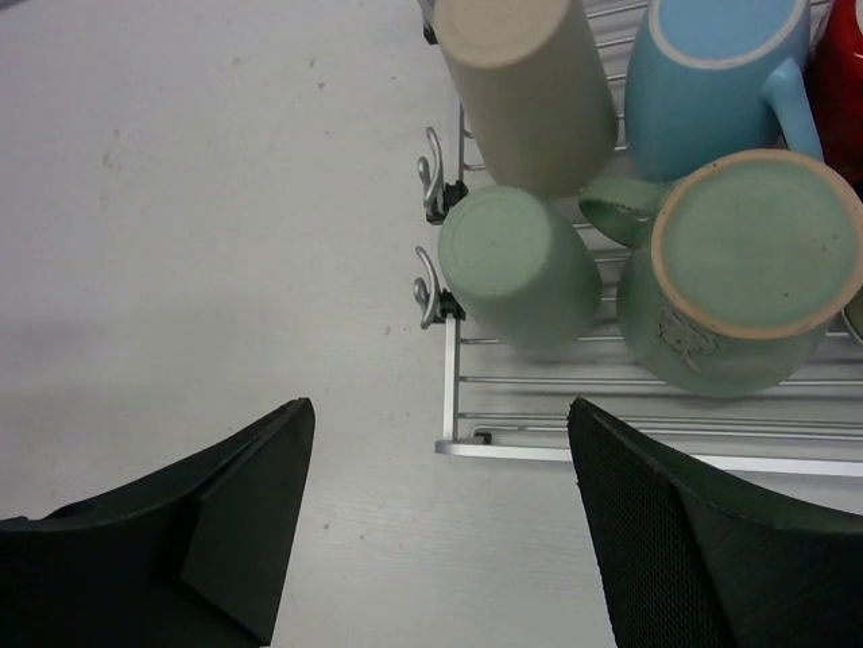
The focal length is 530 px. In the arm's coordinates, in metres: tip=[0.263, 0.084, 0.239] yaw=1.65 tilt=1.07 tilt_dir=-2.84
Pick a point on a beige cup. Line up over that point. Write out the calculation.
Beige cup: at (522, 57)
Spot straight below the gripper: (567, 404)
Gap right in the image ≈ 0.014 m, ignoring height (the point only appears left of the landing spot because of the viewpoint)
Gap up in the image ≈ 0.137 m
Image right, in the arm's axes = (cos(yaw), sin(yaw)) = (cos(1.65), sin(1.65)) = (-0.079, 0.997)
Image up, in the arm's axes = (-sin(yaw), cos(yaw)) = (-0.997, -0.079)
Move = gap right · image right + gap up · image up = 0.014 · (-0.079, 0.997) + 0.137 · (-0.997, -0.079) = (-0.138, 0.003) m
New position = tip + move = (0.263, 0.084) + (-0.138, 0.003) = (0.125, 0.087) m
Distance to move = √((-0.138)² + 0.003²) = 0.138 m
Already lined up (within 0.02 m)? 0.138 ≥ 0.02, so no
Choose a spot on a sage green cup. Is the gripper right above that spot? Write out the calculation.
Sage green cup: at (517, 266)
Spot straight below the gripper: (567, 404)
Gap right in the image ≈ 0.004 m
Gap up in the image ≈ 0.056 m
Image right, in the arm's axes = (cos(yaw), sin(yaw)) = (cos(1.65), sin(1.65)) = (-0.079, 0.997)
Image up, in the arm's axes = (-sin(yaw), cos(yaw)) = (-0.997, -0.079)
Move = gap right · image right + gap up · image up = 0.004 · (-0.079, 0.997) + 0.056 · (-0.997, -0.079) = (-0.056, 0.000) m
New position = tip + move = (0.263, 0.084) + (-0.056, 0.000) = (0.207, 0.084) m
Distance to move = √((-0.056)² + 0.000²) = 0.056 m
Lined up (within 0.02 m)? 0.056 ≥ 0.02, so no
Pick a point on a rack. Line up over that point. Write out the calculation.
Rack: at (507, 398)
Spot straight below the gripper: (567, 404)
Gap right in the image ≈ -0.042 m
Gap up in the image ≈ 0.004 m
Image right, in the arm's axes = (cos(yaw), sin(yaw)) = (cos(1.65), sin(1.65)) = (-0.079, 0.997)
Image up, in the arm's axes = (-sin(yaw), cos(yaw)) = (-0.997, -0.079)
Move = gap right · image right + gap up · image up = -0.042 · (-0.079, 0.997) + 0.004 · (-0.997, -0.079) = (-0.001, -0.042) m
New position = tip + move = (0.263, 0.084) + (-0.001, -0.042) = (0.262, 0.042) m
Distance to move = √((-0.001)² + (-0.042)²) = 0.042 m
Already lined up (within 0.02 m)? 0.042 ≥ 0.02, so no
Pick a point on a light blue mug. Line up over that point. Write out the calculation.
Light blue mug: at (715, 80)
Spot straight below the gripper: (567, 404)
Gap right in the image ≈ 0.086 m
Gap up in the image ≈ 0.129 m
Image right, in the arm's axes = (cos(yaw), sin(yaw)) = (cos(1.65), sin(1.65)) = (-0.079, 0.997)
Image up, in the arm's axes = (-sin(yaw), cos(yaw)) = (-0.997, -0.079)
Move = gap right · image right + gap up · image up = 0.086 · (-0.079, 0.997) + 0.129 · (-0.997, -0.079) = (-0.135, 0.076) m
New position = tip + move = (0.263, 0.084) + (-0.135, 0.076) = (0.128, 0.160) m
Distance to move = √((-0.135)² + 0.076²) = 0.155 m
Already lined up (within 0.02 m)? 0.155 ≥ 0.02, so no
